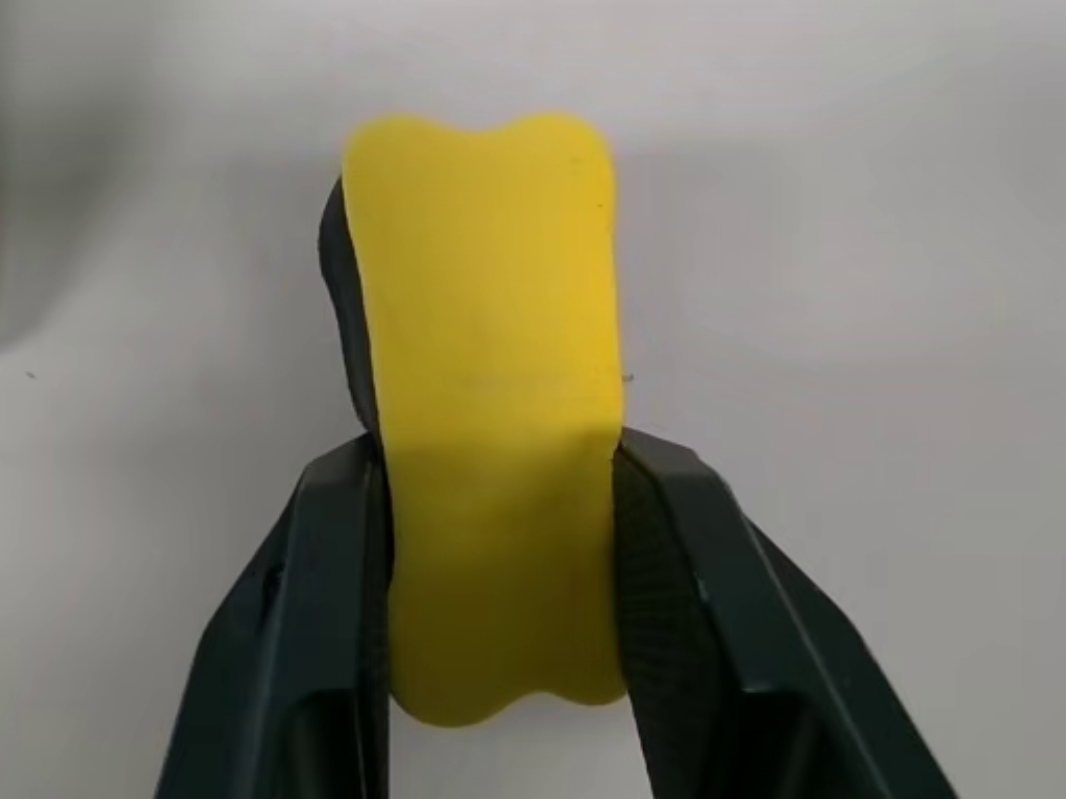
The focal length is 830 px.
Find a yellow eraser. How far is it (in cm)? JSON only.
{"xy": [478, 230], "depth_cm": 8.8}
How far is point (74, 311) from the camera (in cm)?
14.1
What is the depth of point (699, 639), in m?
0.07
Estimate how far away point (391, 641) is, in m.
0.09
